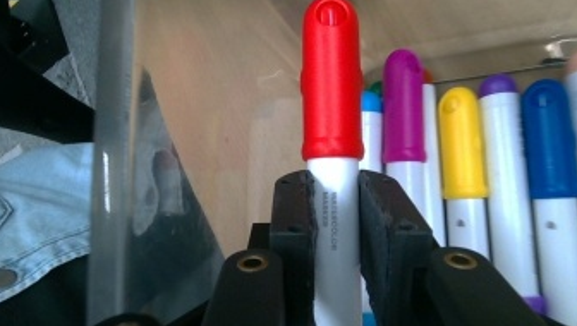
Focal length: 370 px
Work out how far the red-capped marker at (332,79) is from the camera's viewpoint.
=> I'd estimate 10.9 centimeters.
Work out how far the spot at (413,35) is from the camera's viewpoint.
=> I'd estimate 18.3 centimeters.
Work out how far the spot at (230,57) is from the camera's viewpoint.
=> I'd estimate 21.8 centimeters.
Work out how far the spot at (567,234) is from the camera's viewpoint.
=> I'd estimate 13.0 centimeters.
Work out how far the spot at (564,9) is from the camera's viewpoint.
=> I'd estimate 16.0 centimeters.
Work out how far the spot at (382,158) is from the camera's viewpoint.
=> I'd estimate 15.7 centimeters.
